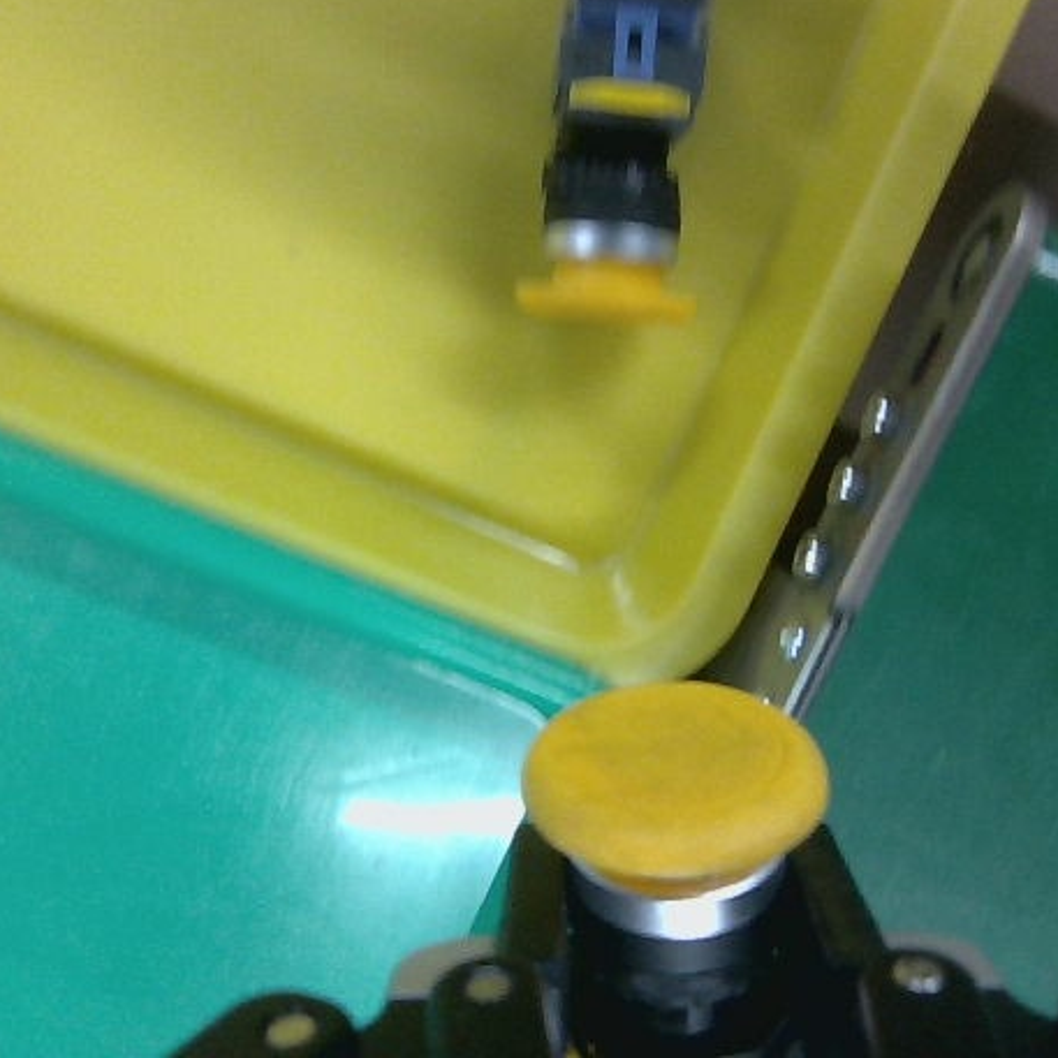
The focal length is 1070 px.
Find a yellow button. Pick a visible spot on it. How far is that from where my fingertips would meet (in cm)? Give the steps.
Where the fingertips would meet: pixel (671, 897), depth ≈ 16.0 cm
Yellow button: pixel (674, 790), depth ≈ 13.1 cm
Ahead = object depth − fingertip depth = 13.1 − 16.0 = -2.9 cm
Right of the fingertips ≈ -0.2 cm
Down from the fingertips ≈ -2.4 cm
Straight-line distance = √(ahead² + right² + down²) = √((-2.9)² + (-0.2)² + (-2.4)²) = 3.8 cm
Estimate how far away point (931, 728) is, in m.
0.204
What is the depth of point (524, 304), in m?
0.229
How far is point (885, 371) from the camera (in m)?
0.240
